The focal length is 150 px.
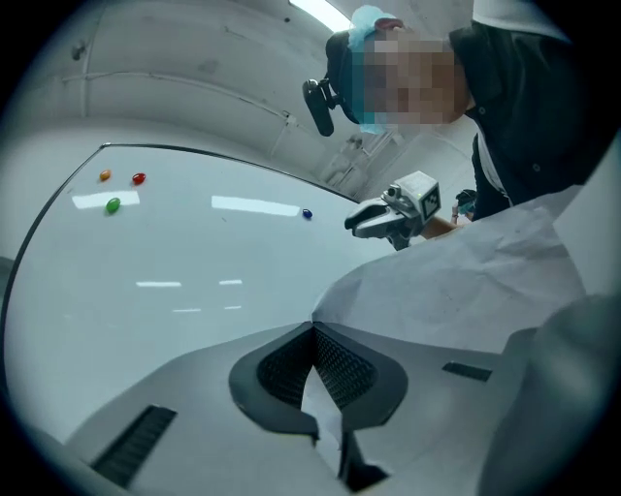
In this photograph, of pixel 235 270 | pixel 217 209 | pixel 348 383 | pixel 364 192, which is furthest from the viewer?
pixel 364 192

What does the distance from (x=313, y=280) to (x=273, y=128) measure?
68.06 inches

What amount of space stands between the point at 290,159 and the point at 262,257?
5.937 feet

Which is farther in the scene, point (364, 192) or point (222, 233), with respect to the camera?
point (364, 192)

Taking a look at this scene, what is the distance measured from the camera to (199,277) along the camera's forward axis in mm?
176

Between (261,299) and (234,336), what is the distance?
0.065 meters

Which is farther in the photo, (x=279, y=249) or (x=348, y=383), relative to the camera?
(x=279, y=249)

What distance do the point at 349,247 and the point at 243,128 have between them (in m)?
1.685

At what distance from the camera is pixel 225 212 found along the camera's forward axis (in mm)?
261

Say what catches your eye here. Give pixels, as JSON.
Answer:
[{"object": "orange magnet", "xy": [106, 174]}, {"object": "red magnet", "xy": [140, 178]}, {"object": "green magnet", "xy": [114, 204]}]

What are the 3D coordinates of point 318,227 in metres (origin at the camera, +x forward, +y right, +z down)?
(0.389, 0.022, -0.057)

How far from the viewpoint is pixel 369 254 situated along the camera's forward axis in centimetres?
46.4

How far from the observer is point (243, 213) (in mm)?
282

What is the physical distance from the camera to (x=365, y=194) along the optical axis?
2452 mm

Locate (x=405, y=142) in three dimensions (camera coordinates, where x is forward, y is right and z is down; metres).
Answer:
(1.878, 1.567, -1.760)

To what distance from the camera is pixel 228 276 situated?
0.201 meters

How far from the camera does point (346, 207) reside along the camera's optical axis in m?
0.578

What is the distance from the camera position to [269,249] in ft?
0.873
